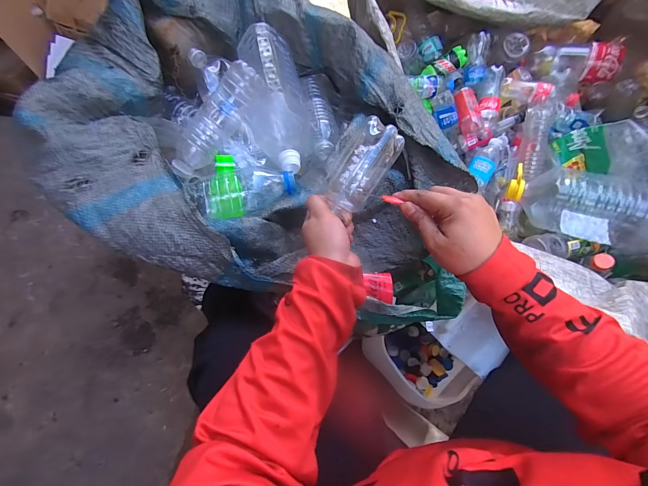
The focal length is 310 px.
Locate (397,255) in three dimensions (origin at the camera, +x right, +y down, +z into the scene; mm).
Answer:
(123, 21, 518)

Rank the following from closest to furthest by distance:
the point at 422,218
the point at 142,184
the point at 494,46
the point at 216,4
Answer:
the point at 422,218 < the point at 142,184 < the point at 216,4 < the point at 494,46

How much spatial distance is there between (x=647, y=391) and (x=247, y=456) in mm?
326

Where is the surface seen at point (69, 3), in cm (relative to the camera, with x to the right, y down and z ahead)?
(-78.2, -73.7, 95.5)

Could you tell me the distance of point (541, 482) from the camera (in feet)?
0.716

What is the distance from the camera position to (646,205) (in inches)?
25.74

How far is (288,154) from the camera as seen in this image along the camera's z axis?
445mm

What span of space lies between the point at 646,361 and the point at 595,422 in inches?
2.65

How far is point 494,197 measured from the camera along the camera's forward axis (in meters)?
0.881

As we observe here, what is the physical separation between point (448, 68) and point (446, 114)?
0.564ft

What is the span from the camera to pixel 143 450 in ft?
2.246

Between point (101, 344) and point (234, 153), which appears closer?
point (234, 153)

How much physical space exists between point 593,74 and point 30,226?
5.296 ft

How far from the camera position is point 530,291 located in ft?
0.930

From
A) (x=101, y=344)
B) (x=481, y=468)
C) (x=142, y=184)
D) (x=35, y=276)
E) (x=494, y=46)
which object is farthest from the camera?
(x=494, y=46)

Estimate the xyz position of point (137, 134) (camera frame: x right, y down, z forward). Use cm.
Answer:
(-25.3, -14.7, 42.0)

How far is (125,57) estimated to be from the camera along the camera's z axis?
1.702 ft

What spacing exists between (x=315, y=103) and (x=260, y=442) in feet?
1.654

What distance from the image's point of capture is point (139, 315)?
0.786 meters

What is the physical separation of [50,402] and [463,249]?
89.2 cm

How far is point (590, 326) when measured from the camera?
0.899ft

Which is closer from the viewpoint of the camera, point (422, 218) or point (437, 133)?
point (422, 218)

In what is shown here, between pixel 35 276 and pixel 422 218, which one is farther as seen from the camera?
pixel 35 276
